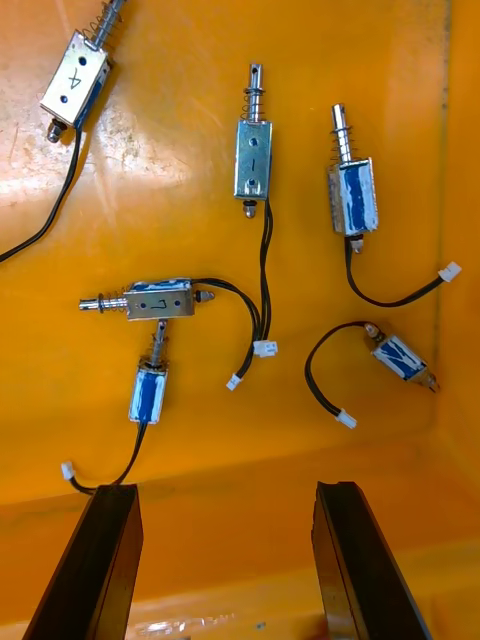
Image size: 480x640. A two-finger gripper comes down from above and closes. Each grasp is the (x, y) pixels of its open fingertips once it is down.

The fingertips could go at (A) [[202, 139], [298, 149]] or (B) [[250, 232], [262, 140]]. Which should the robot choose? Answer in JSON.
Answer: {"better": "A", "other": "finger_hits_object"}

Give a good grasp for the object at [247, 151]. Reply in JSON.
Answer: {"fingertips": [[207, 142], [292, 145]]}

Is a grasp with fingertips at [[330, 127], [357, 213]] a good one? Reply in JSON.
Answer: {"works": false, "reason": "too_narrow"}

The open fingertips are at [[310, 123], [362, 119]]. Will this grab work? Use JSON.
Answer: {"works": true}

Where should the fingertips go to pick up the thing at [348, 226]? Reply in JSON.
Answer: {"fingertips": [[301, 180], [387, 163]]}

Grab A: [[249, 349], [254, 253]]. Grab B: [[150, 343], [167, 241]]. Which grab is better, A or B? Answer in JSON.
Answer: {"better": "B", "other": "slips"}

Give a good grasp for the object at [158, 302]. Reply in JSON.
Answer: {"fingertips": [[168, 335], [178, 250]]}

